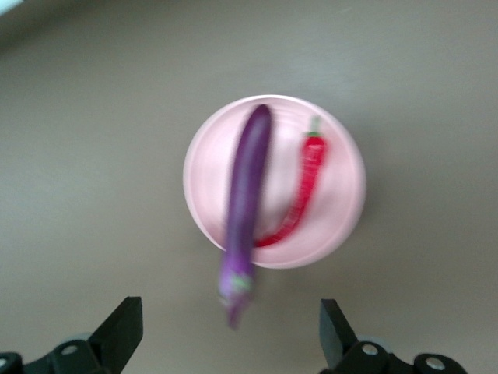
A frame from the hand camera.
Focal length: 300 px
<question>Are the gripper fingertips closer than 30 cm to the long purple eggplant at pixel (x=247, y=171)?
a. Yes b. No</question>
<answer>a. Yes</answer>
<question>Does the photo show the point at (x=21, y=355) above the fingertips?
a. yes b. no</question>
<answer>b. no</answer>
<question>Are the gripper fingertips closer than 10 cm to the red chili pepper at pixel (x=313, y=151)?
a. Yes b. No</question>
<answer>b. No</answer>
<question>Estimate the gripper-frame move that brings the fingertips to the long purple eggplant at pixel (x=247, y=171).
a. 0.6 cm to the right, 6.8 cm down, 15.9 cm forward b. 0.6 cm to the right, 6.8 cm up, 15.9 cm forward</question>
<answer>b. 0.6 cm to the right, 6.8 cm up, 15.9 cm forward</answer>
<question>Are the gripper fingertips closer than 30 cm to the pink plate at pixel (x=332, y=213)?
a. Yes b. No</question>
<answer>a. Yes</answer>
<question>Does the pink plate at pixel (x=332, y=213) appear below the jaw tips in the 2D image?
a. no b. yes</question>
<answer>a. no</answer>
